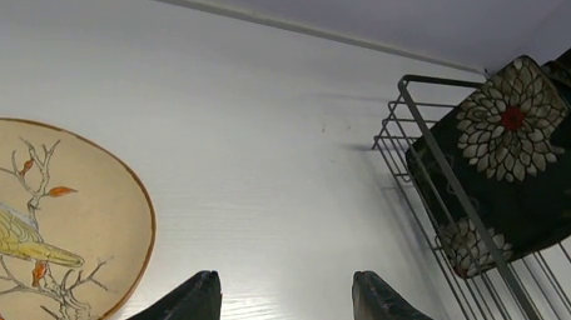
### Identify whether the round tan plate seen at [29, 225] is left or right of the gripper in the image.
left

### Still short of the round tan plate seen at [29, 225] after the jaws advance 0.35 metres straight ahead?
no

